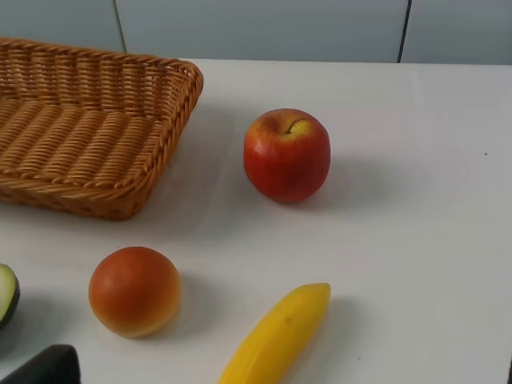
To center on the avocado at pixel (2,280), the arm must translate left.
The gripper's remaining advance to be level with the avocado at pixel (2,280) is 27 centimeters.
